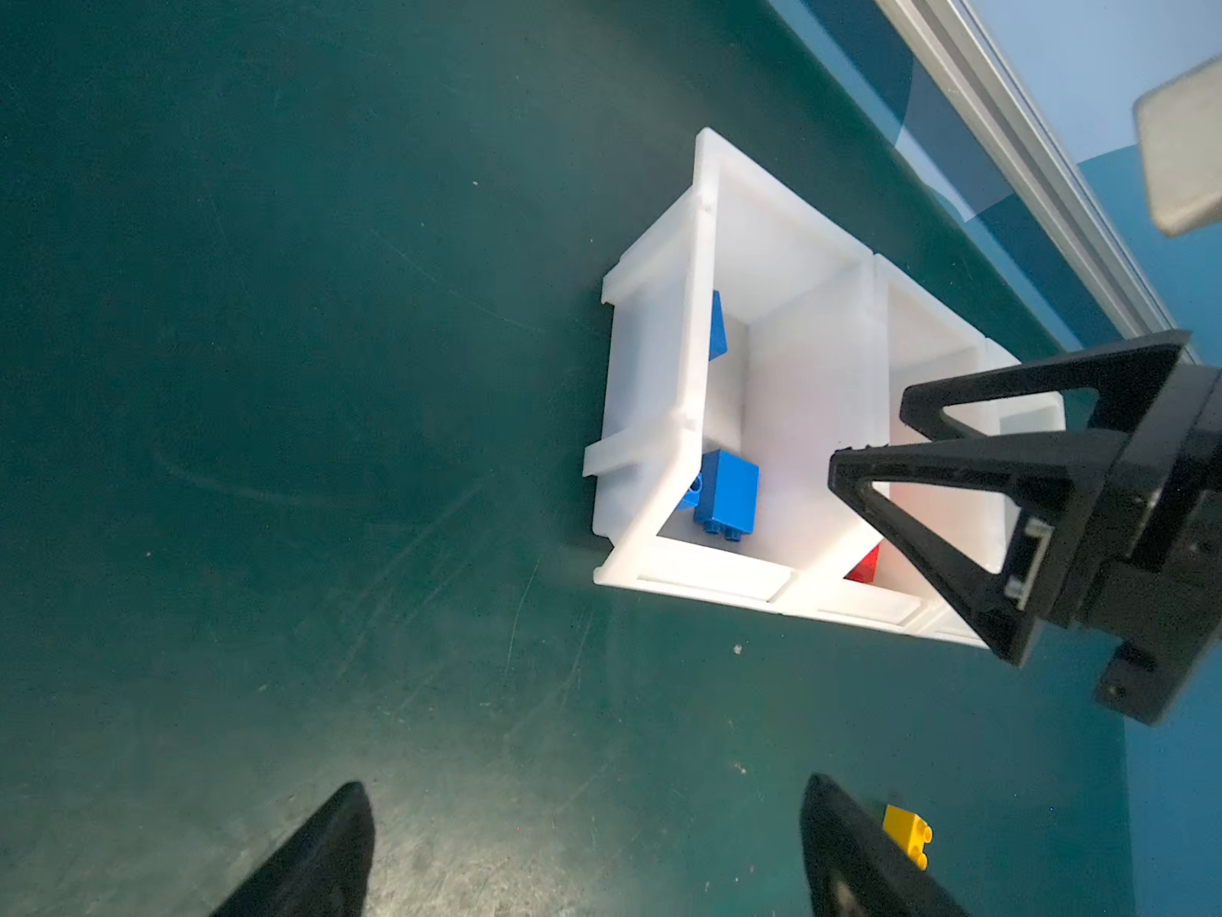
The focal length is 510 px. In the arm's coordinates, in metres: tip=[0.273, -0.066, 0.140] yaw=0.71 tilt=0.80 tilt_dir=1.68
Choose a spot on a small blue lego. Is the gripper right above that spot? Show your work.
Small blue lego: pixel (728, 475)
Spot straight below the gripper: (416, 678)
Gap right in the image: about 0.158 m
Gap up in the image: about 0.089 m
Image right, in the arm's axes = (cos(yaw), sin(yaw)) = (cos(0.71), sin(0.71)) = (0.758, 0.652)
Image up, in the arm's axes = (-sin(yaw), cos(yaw)) = (-0.652, 0.758)
Move = gap right * image right + gap up * image up = 0.158 * (0.758, 0.652) + 0.089 * (-0.652, 0.758) = (0.062, 0.170) m
Goal = tip + move = (0.273, -0.066) + (0.062, 0.170) = (0.335, 0.104) m
Length of the move = sqrt(0.062^2 + 0.170^2) = 0.181 m
Lined up (within 0.02 m)? 0.181 >= 0.02, so no
